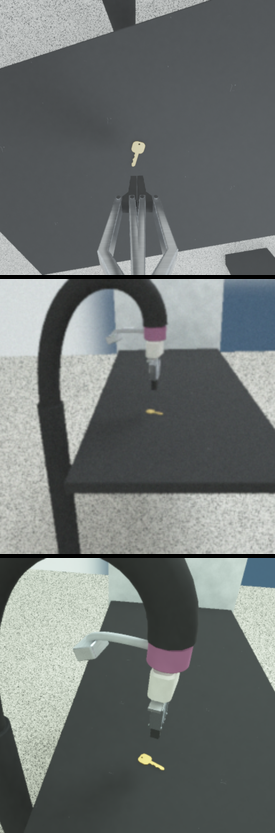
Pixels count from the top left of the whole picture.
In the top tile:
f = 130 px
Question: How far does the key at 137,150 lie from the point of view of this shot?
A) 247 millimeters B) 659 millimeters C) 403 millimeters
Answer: A

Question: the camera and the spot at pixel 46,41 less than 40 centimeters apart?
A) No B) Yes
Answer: A

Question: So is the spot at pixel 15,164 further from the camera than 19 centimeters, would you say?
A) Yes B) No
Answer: A

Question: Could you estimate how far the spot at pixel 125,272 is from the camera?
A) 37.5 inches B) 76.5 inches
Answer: B

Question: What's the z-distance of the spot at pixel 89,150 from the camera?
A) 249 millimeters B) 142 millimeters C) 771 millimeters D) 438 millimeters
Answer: A

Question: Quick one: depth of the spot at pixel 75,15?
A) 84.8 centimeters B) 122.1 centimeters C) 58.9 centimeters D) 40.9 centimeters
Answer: A

